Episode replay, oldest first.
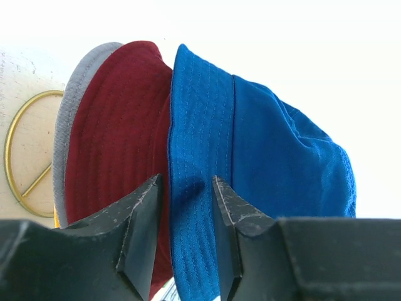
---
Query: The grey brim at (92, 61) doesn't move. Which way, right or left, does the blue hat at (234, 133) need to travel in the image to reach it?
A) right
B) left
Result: B
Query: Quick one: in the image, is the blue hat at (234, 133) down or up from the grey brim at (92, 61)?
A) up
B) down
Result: B
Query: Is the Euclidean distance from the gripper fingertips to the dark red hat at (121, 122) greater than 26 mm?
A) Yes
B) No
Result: A
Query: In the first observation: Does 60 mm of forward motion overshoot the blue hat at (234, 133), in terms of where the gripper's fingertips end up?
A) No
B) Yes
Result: B
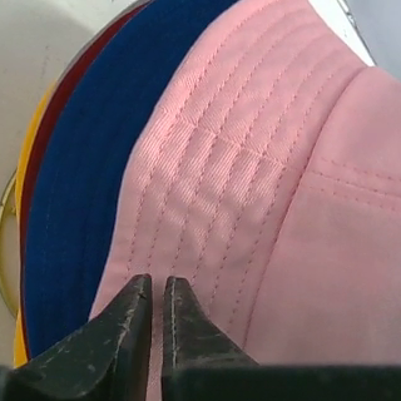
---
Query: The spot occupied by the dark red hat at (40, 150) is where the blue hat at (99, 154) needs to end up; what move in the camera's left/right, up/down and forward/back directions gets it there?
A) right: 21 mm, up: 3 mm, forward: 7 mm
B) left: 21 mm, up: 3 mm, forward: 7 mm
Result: B
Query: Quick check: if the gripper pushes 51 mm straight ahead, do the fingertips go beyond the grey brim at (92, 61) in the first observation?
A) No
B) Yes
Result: A
